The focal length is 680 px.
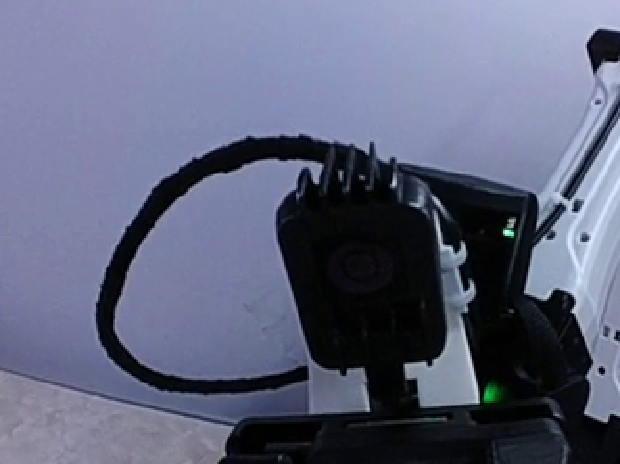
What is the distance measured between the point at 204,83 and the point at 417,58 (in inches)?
8.72

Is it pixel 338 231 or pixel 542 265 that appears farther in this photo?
pixel 542 265

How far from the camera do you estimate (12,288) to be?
31.11 inches

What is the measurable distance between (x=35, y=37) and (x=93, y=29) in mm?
76

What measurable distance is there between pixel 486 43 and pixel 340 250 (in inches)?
21.72

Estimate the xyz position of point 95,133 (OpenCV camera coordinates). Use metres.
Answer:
(-0.241, -0.107, 0.727)

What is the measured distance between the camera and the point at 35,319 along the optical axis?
79.5cm

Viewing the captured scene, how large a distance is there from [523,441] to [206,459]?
0.508 metres

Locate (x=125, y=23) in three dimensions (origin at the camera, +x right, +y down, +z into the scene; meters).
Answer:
(-0.203, -0.220, 0.693)

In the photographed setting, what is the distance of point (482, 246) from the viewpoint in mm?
262

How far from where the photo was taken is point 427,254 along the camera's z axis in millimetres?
150

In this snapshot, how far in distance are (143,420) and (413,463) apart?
1.821 ft

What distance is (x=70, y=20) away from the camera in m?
0.701

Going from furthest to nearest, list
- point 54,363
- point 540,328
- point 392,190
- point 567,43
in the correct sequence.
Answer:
point 54,363
point 567,43
point 540,328
point 392,190

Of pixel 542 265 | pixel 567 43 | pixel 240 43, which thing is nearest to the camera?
pixel 542 265

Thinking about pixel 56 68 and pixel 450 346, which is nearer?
pixel 450 346

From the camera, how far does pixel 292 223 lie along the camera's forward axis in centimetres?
14.9

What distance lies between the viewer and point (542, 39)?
24.85 inches

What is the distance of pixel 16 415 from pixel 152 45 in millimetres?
408

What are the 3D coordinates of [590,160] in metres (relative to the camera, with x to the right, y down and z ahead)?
(0.157, -0.041, 0.358)

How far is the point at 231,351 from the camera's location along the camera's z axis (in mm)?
760

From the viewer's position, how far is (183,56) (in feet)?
2.270
